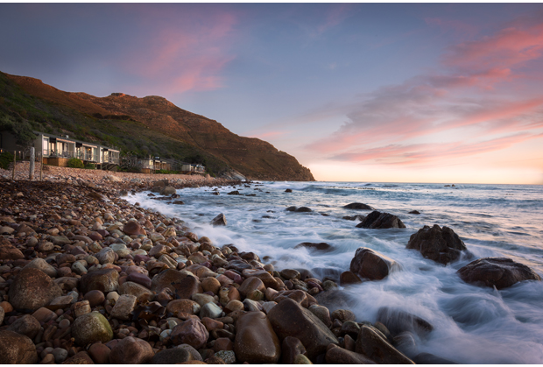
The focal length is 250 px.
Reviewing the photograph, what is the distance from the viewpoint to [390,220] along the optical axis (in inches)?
365

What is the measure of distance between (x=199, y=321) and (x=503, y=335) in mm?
3918

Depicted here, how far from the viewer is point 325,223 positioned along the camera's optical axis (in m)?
10.4

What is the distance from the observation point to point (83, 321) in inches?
80.0

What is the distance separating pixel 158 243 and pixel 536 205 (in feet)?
87.4

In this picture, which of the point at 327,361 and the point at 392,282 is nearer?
the point at 327,361

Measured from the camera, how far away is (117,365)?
6.10ft

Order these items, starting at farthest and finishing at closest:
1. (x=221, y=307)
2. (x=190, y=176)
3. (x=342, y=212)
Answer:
(x=190, y=176) → (x=342, y=212) → (x=221, y=307)

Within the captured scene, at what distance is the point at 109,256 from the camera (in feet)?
11.6

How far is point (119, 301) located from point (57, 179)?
15.8 meters

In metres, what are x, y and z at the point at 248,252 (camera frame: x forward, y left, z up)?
(5.64, 0.53, -1.59)

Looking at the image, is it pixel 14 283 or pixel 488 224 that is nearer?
pixel 14 283

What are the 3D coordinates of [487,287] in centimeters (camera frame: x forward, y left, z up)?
(434, -381, -184)

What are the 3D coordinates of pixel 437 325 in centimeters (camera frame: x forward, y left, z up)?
(342, -231, -197)

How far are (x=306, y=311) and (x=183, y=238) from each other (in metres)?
4.24

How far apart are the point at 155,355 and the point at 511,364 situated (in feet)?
12.1

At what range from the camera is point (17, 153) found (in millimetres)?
22969

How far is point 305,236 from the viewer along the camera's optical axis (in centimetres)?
786

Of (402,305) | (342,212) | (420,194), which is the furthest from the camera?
(420,194)

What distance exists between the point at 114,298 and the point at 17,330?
74cm

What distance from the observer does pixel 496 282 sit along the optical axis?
4.33m

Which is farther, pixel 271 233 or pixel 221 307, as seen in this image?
pixel 271 233

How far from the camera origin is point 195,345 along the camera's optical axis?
216 cm
